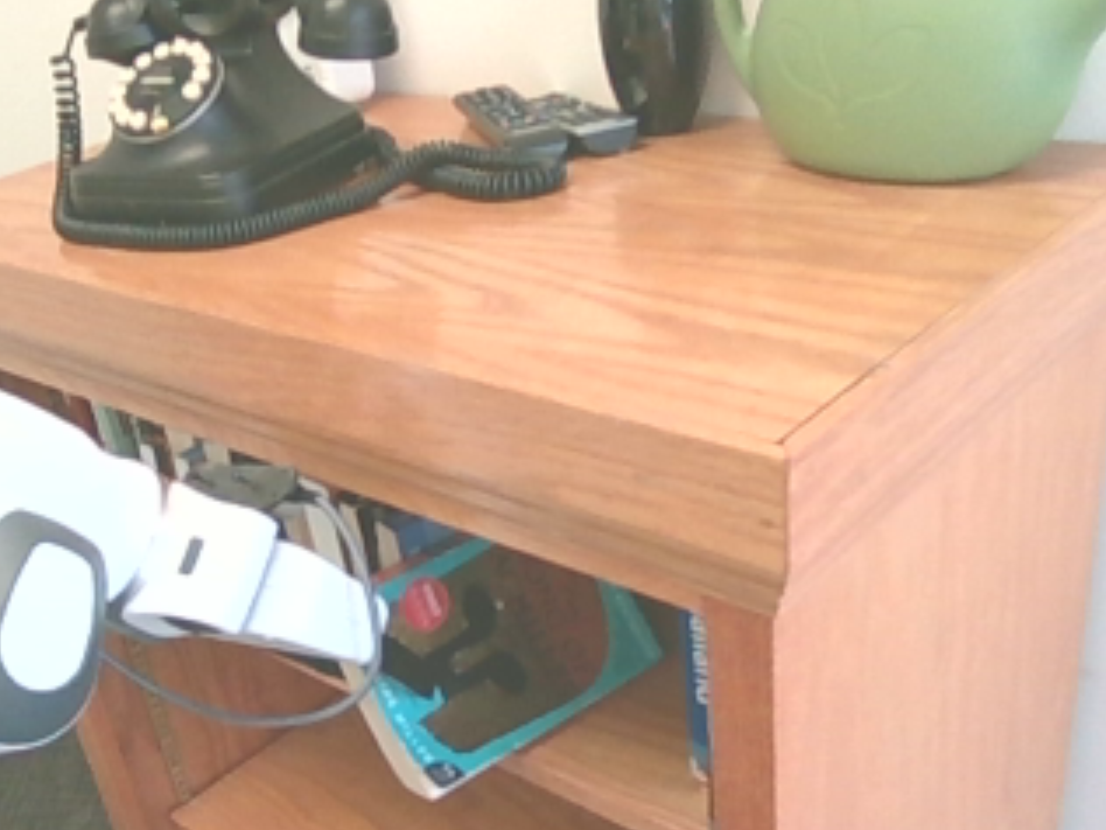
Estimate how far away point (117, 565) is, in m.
0.686
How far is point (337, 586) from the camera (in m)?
0.707
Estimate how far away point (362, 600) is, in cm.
71.6
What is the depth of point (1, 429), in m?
0.643
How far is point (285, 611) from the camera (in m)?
0.694
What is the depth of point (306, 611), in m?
0.698
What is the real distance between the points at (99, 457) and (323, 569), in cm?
12.5
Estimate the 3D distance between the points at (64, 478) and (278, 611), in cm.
12.3
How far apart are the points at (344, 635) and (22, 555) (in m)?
0.169
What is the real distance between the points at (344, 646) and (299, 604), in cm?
3.4
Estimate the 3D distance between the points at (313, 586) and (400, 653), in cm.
12.0
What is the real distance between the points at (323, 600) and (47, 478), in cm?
14.9
